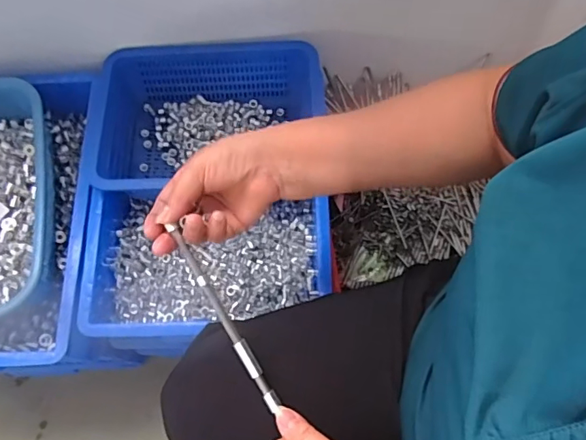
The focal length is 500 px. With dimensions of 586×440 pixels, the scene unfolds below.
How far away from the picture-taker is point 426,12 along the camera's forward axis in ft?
2.389

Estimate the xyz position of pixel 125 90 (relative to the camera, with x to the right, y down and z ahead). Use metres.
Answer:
(-0.259, -0.201, 0.760)

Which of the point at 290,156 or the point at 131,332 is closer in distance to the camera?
the point at 290,156

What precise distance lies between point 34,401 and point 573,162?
0.906 meters

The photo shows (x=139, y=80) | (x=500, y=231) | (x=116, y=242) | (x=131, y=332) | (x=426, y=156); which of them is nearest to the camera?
(x=500, y=231)

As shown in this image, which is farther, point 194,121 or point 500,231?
point 194,121

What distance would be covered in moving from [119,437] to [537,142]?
0.820m

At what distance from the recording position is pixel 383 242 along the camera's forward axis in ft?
2.614

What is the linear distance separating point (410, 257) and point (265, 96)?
1.121ft

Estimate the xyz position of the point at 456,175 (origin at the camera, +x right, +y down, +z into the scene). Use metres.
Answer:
(0.138, -0.038, 0.425)

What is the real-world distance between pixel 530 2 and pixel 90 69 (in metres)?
0.664

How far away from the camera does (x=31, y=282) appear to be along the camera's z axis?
61.0 cm

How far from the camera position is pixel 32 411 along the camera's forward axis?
837 mm

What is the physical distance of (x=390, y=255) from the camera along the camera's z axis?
79.2 cm

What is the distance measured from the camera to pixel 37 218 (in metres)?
0.656

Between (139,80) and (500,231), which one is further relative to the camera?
(139,80)

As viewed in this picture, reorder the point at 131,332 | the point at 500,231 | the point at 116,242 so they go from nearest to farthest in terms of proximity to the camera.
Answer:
1. the point at 500,231
2. the point at 131,332
3. the point at 116,242

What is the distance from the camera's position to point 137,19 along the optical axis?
70.6cm

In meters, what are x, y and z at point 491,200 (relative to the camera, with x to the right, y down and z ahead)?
(0.097, -0.010, 0.245)

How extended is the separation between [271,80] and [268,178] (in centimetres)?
37.8

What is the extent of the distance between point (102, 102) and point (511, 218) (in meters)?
0.625

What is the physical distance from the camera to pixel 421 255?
78.8 centimetres

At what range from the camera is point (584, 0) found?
2.339 ft
